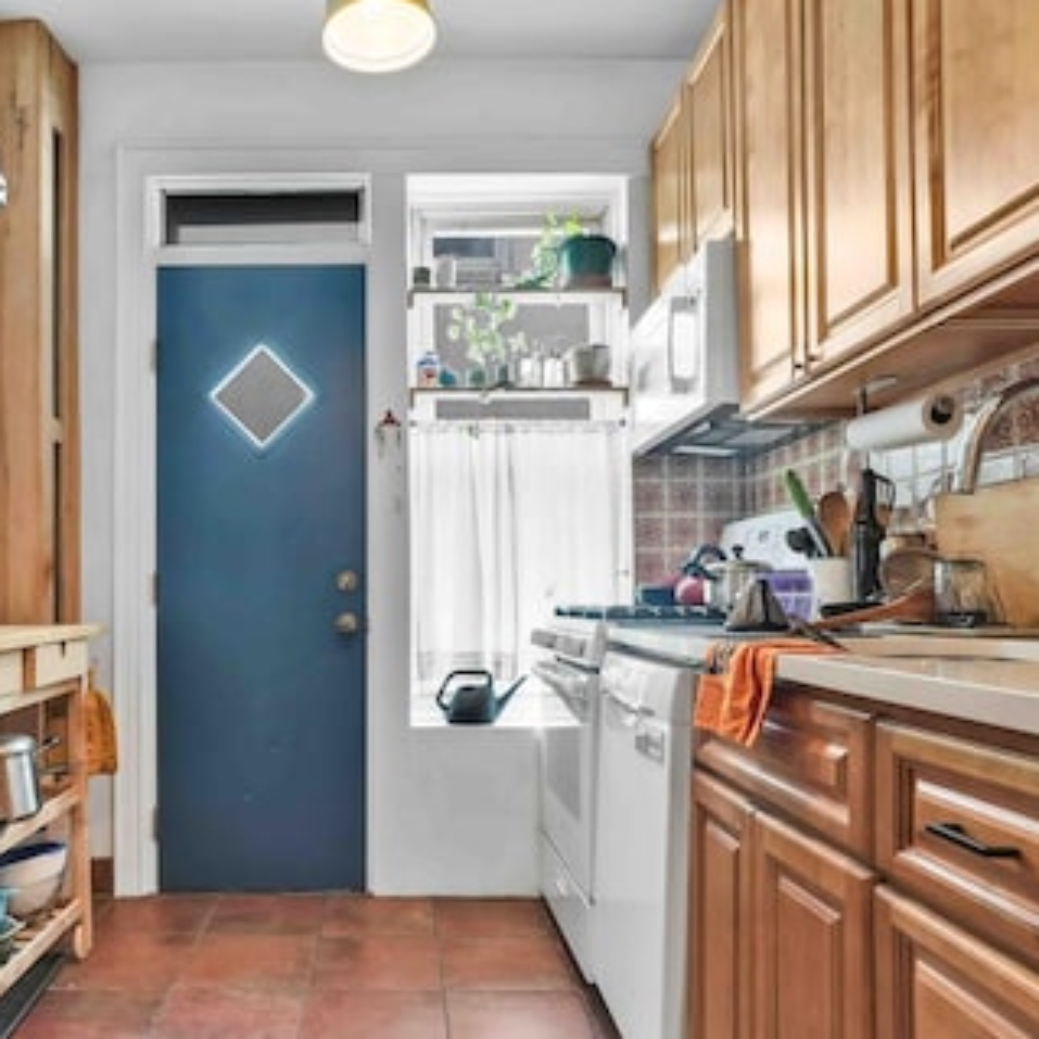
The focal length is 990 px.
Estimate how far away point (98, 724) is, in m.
2.89
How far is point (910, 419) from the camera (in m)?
1.73
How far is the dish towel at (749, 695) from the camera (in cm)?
137.1
